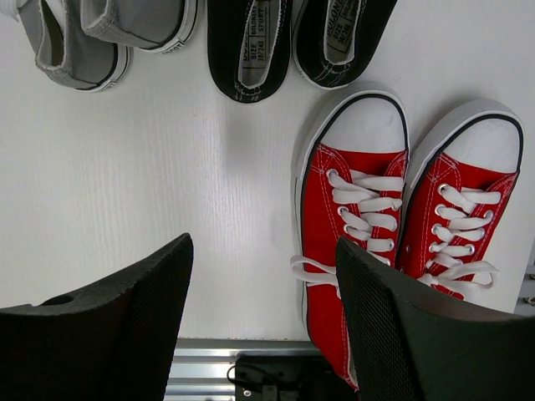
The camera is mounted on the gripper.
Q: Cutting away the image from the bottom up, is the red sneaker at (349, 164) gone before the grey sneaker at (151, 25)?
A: Yes.
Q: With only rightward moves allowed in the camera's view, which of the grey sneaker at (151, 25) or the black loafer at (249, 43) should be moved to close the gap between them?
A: The grey sneaker.
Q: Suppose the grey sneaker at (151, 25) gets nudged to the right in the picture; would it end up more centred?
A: Yes.
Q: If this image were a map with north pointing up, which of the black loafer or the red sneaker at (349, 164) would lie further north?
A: The black loafer.
